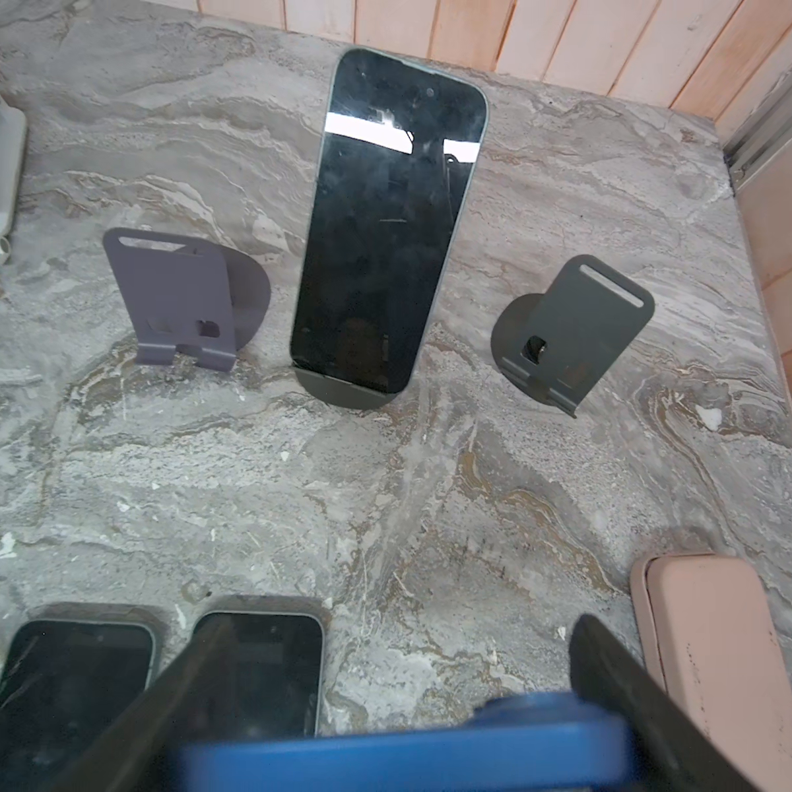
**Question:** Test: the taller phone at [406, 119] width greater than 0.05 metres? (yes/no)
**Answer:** Yes.

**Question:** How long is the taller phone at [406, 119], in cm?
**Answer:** Roughly 18.5 centimetres at its longest.

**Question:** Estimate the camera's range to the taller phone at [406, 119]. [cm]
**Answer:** About 19.8 centimetres from the camera.

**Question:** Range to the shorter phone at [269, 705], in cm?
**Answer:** About 23.0 centimetres from the camera.

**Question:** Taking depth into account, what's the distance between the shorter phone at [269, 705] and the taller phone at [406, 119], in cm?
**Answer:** ~27.7 centimetres

